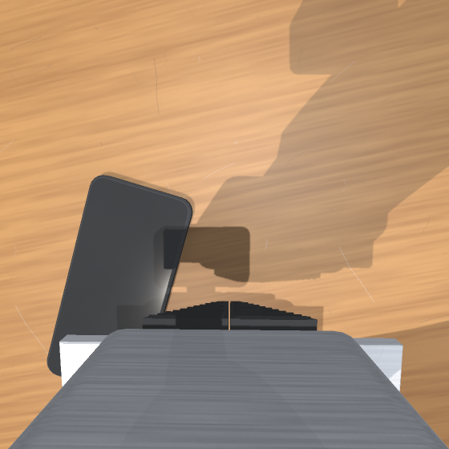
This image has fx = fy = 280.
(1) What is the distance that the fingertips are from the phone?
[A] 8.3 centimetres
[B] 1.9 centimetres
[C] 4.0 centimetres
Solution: A
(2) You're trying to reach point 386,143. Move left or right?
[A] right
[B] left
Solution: A
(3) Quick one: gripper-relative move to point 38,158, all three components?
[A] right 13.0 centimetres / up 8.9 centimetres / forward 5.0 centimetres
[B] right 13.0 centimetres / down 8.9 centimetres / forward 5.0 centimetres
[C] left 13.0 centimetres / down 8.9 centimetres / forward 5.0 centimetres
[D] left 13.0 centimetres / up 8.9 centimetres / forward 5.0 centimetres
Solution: D
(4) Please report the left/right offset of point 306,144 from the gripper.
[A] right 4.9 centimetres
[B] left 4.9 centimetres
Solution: A
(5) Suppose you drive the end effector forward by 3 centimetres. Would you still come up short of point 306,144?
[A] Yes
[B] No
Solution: A
